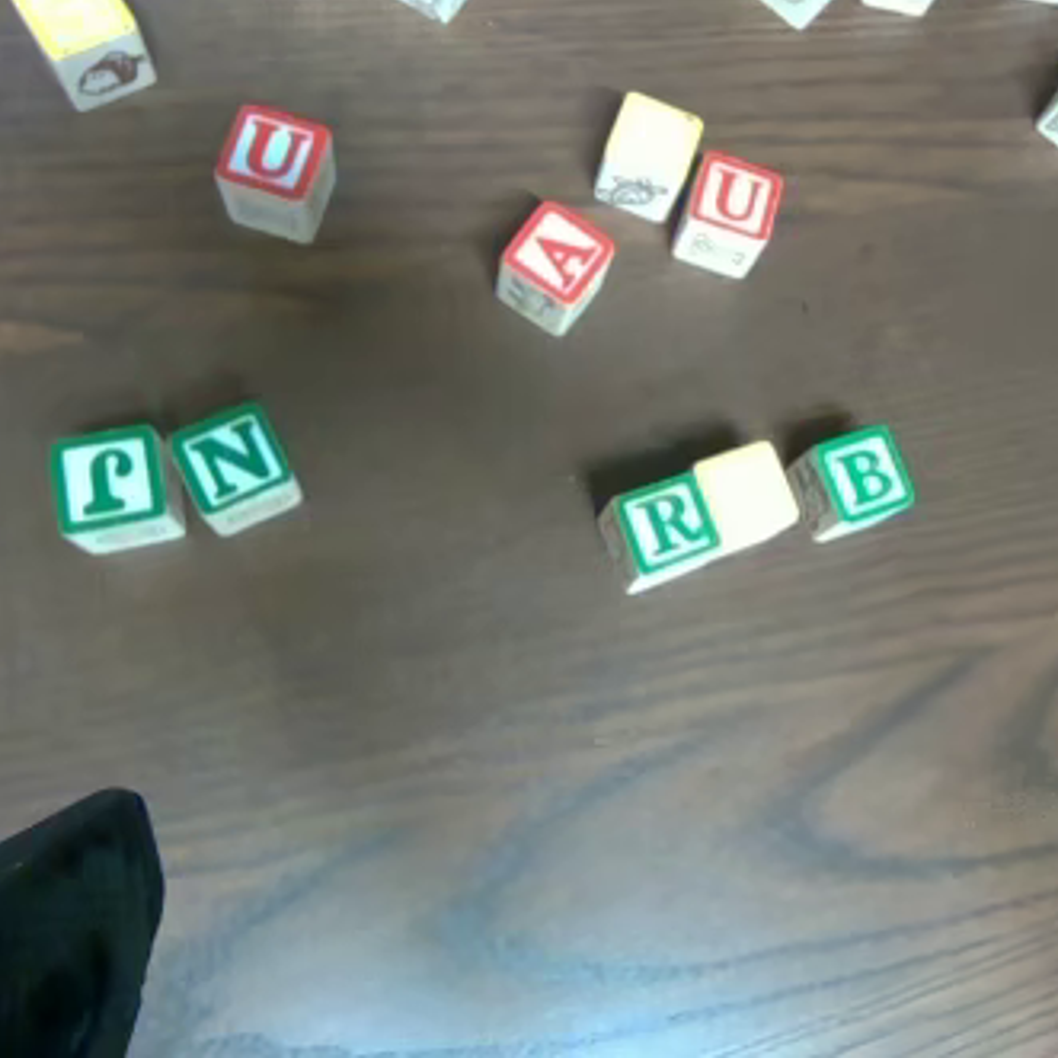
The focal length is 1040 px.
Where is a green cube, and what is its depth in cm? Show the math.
Location: (244, 487)
Edges: (191, 490), (284, 448)
Size in pixels = sqrt((284 - 191)^2 + (490 - 448)^2) = 102 px
True size ≈ 3.0 cm
Depth = focal length * true size / size in pixels = 1040 * 3.0 / 102 = 30.6 cm
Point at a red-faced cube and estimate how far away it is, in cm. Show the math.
Location: (273, 174)
Edges: (258, 227), (296, 115)
Size in pixels = sqrt((296 - 258)^2 + (227 - 115)^2) = 118 px
True size ≈ 4.0 cm
Depth = focal length * true size / size in pixels = 1040 * 4.0 / 118 = 35.3 cm
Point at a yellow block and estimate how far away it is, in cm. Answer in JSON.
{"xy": [75, 7], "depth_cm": 34.2}
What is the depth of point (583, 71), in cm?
41.1
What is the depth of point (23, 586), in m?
0.32
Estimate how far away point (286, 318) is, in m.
0.36
